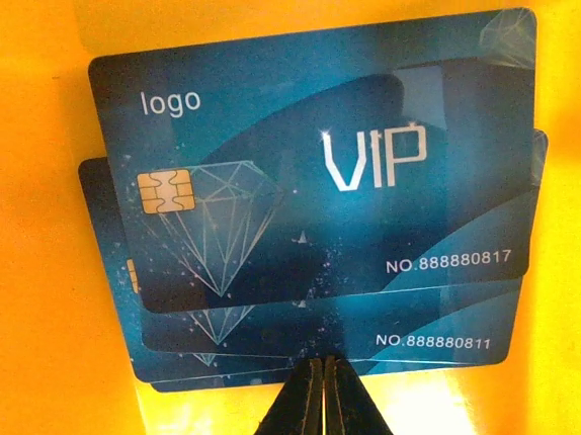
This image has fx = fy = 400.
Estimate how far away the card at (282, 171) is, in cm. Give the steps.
True size ≈ 8.6 cm
Endpoints: (116, 191), (532, 143)
Size in pixels = sqrt((532 - 116)^2 + (191 - 143)^2) = 419 px
Distance from the camera = focal length * true size / size in pixels = 400 * 8.6 / 419 = 8.2 cm
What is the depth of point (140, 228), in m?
0.08
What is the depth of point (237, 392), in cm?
9.7
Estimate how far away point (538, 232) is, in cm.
8.5
